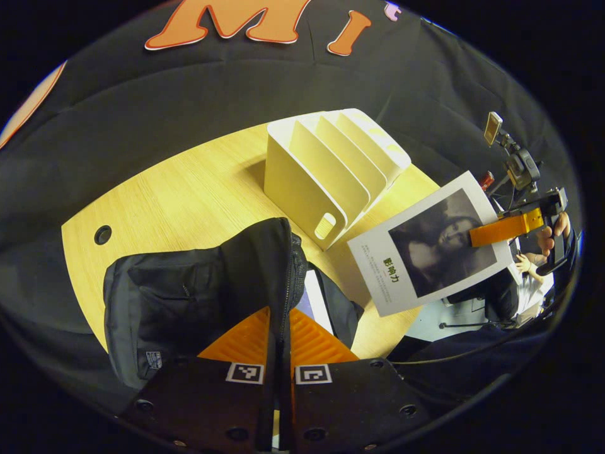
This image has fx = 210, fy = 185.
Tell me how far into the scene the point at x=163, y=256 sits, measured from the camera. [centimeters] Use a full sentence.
The point at x=163, y=256 sits 31.7 centimeters from the camera.
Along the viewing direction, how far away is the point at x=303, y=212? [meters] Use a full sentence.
The point at x=303, y=212 lies at roughly 0.416 meters from the camera.
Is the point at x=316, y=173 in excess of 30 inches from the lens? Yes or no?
no
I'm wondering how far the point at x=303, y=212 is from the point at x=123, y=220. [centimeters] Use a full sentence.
The 3D distance between the point at x=123, y=220 and the point at x=303, y=212 comes to 46.0 centimeters.
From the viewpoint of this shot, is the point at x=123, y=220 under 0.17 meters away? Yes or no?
no
